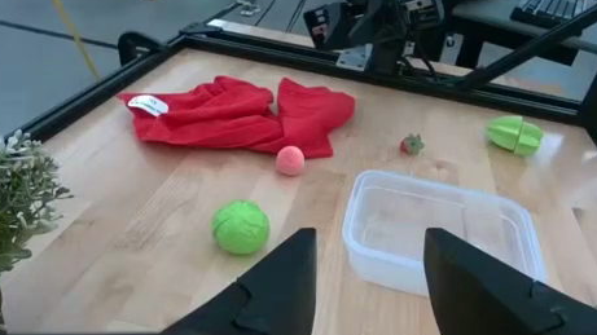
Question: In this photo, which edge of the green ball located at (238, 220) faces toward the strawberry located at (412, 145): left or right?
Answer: right

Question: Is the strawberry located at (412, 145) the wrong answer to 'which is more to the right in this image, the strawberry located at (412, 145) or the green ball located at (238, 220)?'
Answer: no

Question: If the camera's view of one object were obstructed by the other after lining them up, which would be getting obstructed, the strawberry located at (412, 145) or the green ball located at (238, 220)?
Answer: the strawberry

